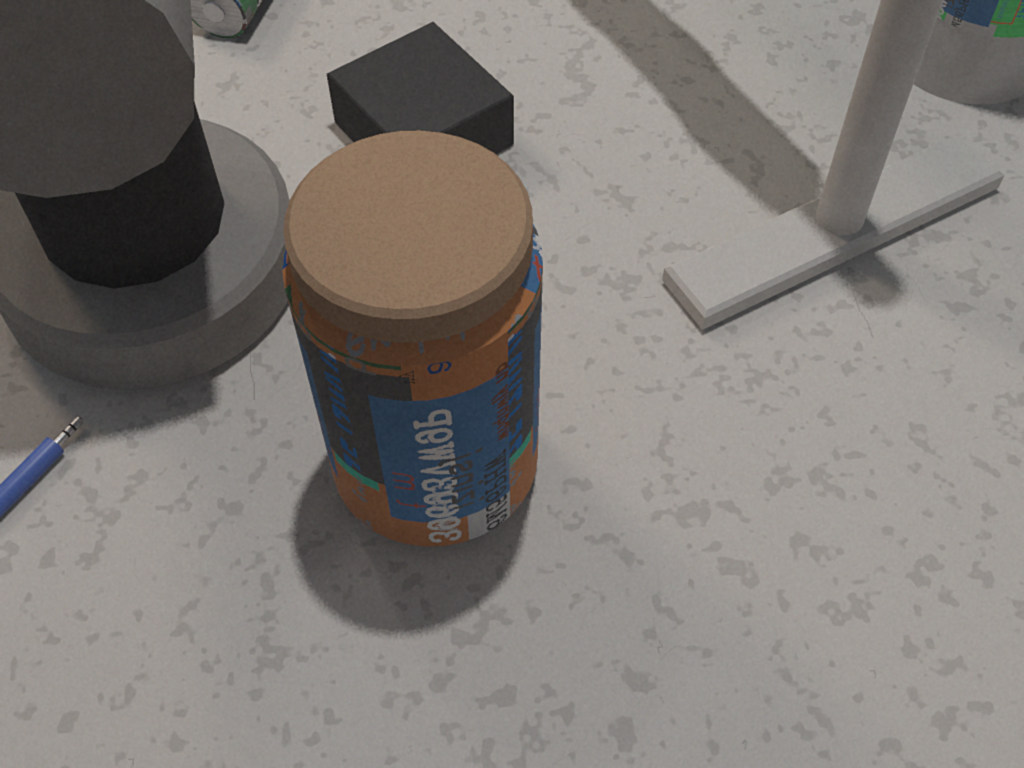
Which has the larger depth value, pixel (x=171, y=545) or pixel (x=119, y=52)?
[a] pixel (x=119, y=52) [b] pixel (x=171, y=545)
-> [b]
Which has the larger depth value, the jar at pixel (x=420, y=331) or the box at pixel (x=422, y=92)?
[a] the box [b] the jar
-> [a]
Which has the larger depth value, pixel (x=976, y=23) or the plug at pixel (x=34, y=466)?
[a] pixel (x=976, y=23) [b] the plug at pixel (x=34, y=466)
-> [a]
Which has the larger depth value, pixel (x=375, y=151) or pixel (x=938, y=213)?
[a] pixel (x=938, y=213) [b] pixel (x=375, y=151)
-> [a]
